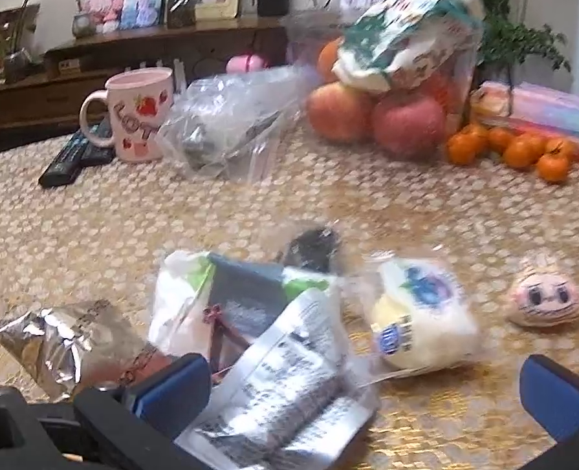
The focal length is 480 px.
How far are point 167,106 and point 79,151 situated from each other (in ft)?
0.434

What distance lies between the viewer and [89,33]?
1.869 m

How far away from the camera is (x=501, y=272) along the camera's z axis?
0.331 metres

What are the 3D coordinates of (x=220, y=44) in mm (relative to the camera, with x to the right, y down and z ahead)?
(-279, -719, 1735)

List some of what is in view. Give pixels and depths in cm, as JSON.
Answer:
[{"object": "wrapped bun", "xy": [423, 314], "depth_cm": 23.9}, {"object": "sachet", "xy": [281, 386], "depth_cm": 20.8}, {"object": "small pink face toy", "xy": [545, 302], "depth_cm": 26.6}]

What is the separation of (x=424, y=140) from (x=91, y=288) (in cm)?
35.4

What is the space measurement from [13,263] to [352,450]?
34.1 cm

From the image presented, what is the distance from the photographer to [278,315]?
0.262 m

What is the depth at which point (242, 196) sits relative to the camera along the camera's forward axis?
46.0 centimetres

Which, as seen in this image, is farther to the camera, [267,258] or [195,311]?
[267,258]

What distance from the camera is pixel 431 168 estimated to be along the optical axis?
19.40 inches

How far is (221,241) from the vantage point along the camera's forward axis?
395 mm

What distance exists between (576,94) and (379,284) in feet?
5.311

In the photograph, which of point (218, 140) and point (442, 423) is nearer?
point (442, 423)

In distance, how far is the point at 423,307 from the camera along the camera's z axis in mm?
245

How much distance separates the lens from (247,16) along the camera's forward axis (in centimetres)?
180.7

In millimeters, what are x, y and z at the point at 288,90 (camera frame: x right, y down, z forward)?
(-5, -172, 559)

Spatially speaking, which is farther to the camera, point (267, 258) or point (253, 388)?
point (267, 258)
